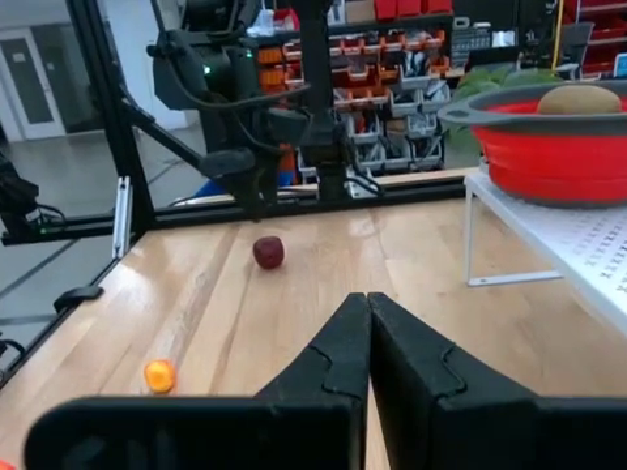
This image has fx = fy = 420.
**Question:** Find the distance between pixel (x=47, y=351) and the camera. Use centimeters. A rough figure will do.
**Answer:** 48 centimeters

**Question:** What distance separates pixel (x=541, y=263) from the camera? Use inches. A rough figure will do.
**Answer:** 21 inches

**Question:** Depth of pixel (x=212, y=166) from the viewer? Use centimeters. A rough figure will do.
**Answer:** 46 centimeters

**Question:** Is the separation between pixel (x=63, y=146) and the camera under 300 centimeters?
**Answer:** Nope

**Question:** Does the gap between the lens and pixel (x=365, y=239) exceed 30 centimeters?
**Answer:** Yep

